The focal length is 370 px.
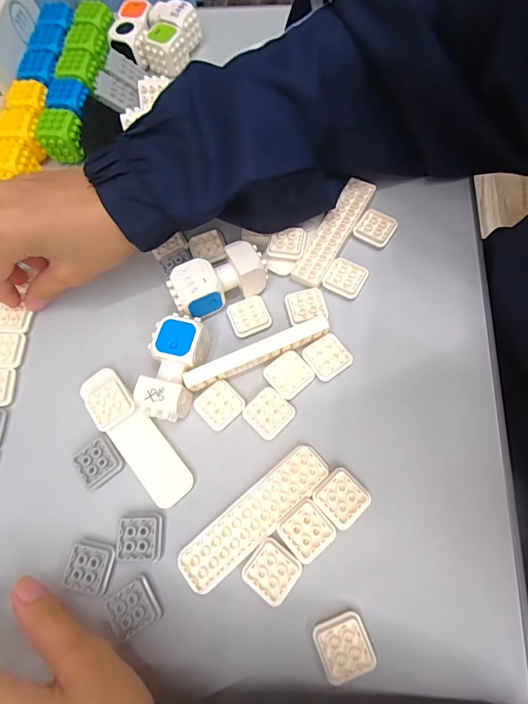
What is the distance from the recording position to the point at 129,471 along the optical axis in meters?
0.245

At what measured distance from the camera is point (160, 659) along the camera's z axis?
0.210m

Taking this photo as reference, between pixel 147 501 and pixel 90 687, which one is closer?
pixel 90 687

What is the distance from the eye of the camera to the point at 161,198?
8.90 inches

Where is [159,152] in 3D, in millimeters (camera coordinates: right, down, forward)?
(-62, -119, 221)

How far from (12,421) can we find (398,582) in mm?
275

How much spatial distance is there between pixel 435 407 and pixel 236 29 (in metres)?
0.453

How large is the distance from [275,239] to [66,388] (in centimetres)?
19.1

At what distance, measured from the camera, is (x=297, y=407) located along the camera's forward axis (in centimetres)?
25.2

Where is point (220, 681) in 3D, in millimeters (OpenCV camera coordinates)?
(-24, 183, 205)

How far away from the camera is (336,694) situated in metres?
0.196

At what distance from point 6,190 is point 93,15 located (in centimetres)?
27.4

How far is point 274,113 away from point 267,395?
0.178 metres

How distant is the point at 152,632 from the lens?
0.703 feet

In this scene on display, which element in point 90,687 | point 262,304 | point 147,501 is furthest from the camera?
point 262,304

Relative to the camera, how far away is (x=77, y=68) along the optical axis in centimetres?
33.8

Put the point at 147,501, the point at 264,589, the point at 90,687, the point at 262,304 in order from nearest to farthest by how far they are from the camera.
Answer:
the point at 90,687
the point at 264,589
the point at 147,501
the point at 262,304

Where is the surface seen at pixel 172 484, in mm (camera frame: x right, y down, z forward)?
(-59, 85, 238)

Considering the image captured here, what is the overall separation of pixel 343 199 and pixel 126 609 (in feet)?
1.046

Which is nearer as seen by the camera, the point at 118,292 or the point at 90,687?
the point at 90,687

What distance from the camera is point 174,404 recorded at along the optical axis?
23.2cm

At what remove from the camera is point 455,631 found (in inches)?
8.02

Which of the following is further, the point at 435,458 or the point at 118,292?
the point at 118,292
